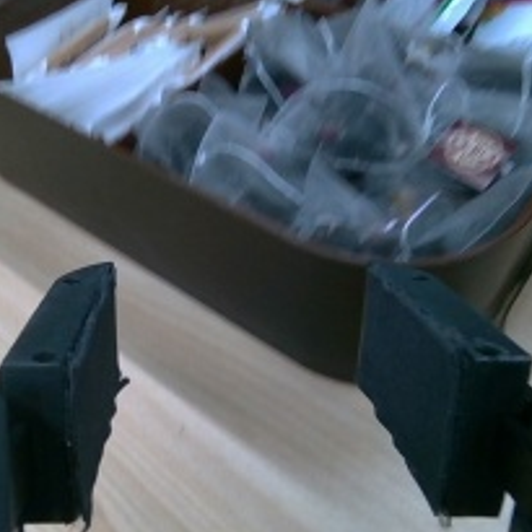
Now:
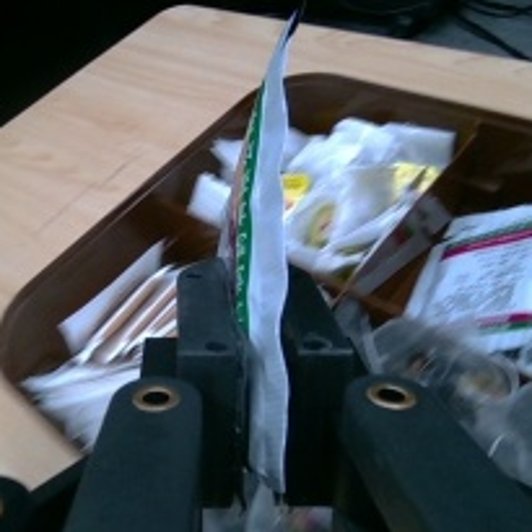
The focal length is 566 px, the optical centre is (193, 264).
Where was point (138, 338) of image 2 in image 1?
[87, 65]
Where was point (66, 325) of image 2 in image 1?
[13, 48]
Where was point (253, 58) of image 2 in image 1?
out of view
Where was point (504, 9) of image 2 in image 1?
out of view
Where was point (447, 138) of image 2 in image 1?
out of view
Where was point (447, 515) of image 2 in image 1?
on the gripper
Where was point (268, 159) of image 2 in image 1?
out of view
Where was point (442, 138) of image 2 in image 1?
out of view
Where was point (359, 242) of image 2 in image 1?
out of view
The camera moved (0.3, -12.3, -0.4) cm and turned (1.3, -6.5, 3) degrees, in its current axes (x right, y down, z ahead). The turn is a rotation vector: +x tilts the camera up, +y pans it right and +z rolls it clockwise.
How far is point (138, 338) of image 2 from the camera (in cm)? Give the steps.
Match in image 1: (87, 65)
Lens distortion: small
With the camera's turn undone = (87, 65) rotated by (-1.3, 6.5, -3) degrees = (143, 86)
Parallax in y = 86 − 338 = -252 px
Pixels from centre = 86 − 264 = -178 px
Depth = (focal length × move down − pixels from centre × move ahead) / parallax = (566 × (-12.3) − (-178) × (-0.4)) / (-252) = (-6961.8 − 71.2) / (-252) = -7033 / (-252) = 27.9 cm
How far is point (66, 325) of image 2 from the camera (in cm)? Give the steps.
Match in image 1: (13, 48)
Lens distortion: small
With the camera's turn undone = (13, 48) rotated by (-1.3, 6.5, -3) degrees = (72, 76)
Parallax in y = 76 − 325 = -249 px
Pixels from centre = 76 − 264 = -188 px
Depth = (focal length × move down − pixels from centre × move ahead) / parallax = (566 × (-12.3) − (-188) × (-0.4)) / (-249) = (-6961.8 − 75.2) / (-249) = -7037 / (-249) = 28.3 cm
